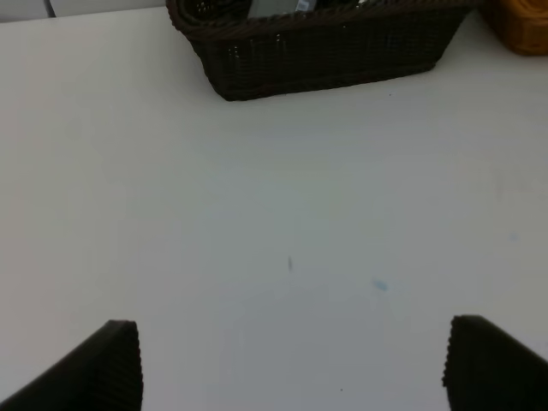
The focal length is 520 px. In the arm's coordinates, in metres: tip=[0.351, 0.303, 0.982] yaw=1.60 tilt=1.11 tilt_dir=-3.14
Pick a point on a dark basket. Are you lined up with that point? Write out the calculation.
Dark basket: at (347, 43)
Where the gripper would land, going straight down: below the picture
Gap right in the picture ~ 0.075 m
Gap up in the picture ~ 0.396 m
Picture right, in the arm's axes = (cos(yaw), sin(yaw)) = (cos(1.60), sin(1.60)) = (-0.029, 1.000)
Picture up, in the arm's axes = (-sin(yaw), cos(yaw)) = (-1.000, -0.029)
Move = gap right * picture right + gap up * picture up = 0.075 * (-0.029, 1.000) + 0.396 * (-1.000, -0.029) = (-0.398, 0.064) m
New position = tip + move = (0.351, 0.303) + (-0.398, 0.064) = (-0.047, 0.367) m
Distance to move = sqrt((-0.398)**2 + 0.064**2) = 0.403 m
Lined up (within 0.02 m)? 0.403 >= 0.02, so no
